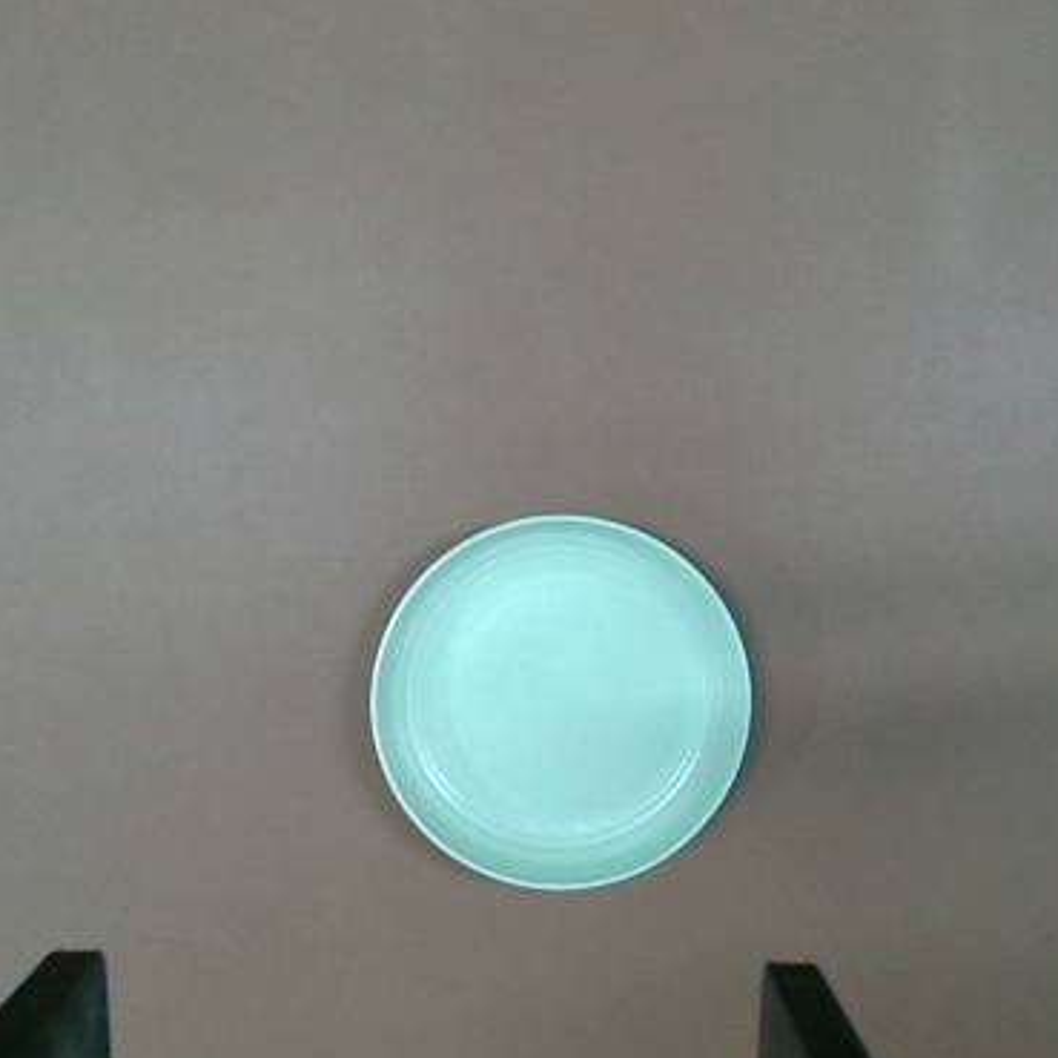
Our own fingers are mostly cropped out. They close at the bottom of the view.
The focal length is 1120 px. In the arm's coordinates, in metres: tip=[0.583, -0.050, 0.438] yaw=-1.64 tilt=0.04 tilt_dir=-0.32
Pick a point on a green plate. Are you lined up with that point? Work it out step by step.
Green plate: at (563, 672)
Where the gripper would land: (480, 668)
Offset right in the picture ≈ 0.044 m
Offset up in the picture ≈ -0.003 m
Picture right, in the arm's axes = (cos(yaw), sin(yaw)) = (cos(-1.64), sin(-1.64)) = (-0.069, -0.998)
Picture up, in the arm's axes = (-sin(yaw), cos(yaw)) = (0.998, -0.069)
Move = offset right × picture right + offset up × picture up = 0.044 × (-0.069, -0.998) + (-0.003) × (0.998, -0.069) = (-0.006, -0.044) m
Target = tip + move = (0.583, -0.050) + (-0.006, -0.044) = (0.577, -0.094) m
Distance to move = √((-0.006)² + (-0.044)²) = 0.044 m
Lined up (within 0.02 m)? 0.044 ≥ 0.02, so no
